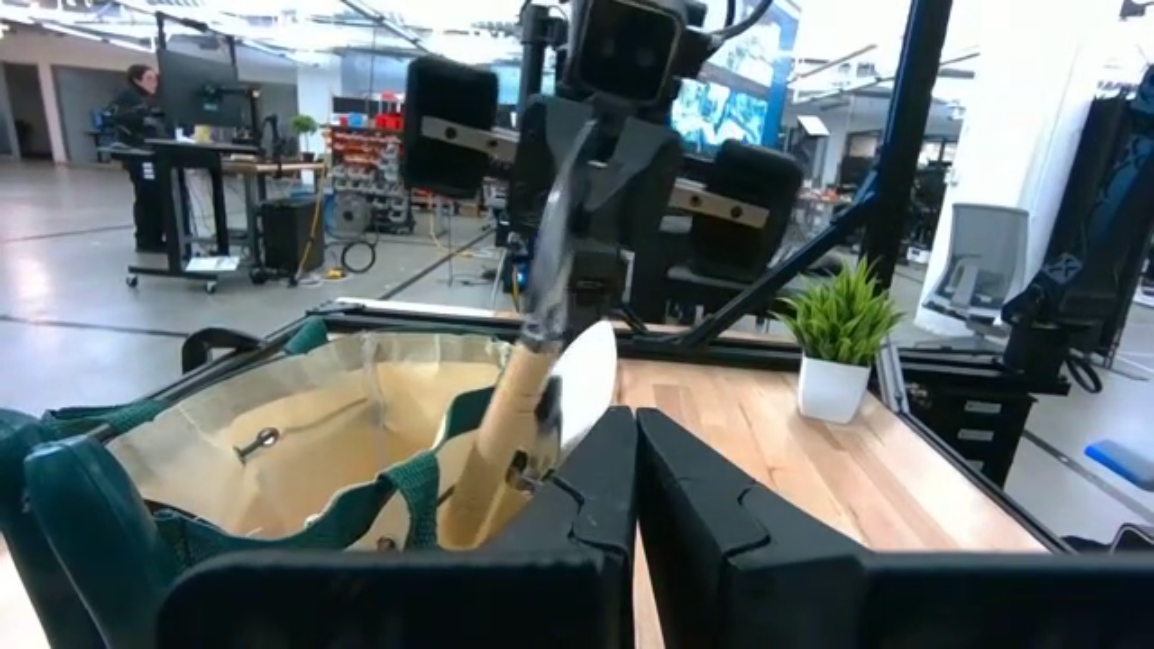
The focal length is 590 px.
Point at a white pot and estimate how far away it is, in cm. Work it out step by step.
Location: (832, 386)
Edge pixels: (799, 387), (862, 396)
Size in pixels = sqrt((862 - 799)^2 + (396 - 387)^2) = 64 px
Physical size ≈ 5.1 cm
Distance from the camera = focal length * physical size / size in pixels = 590 * 5.1 / 64 = 47.0 cm
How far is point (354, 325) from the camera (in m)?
0.640
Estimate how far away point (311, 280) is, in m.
3.353
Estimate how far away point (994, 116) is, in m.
2.641
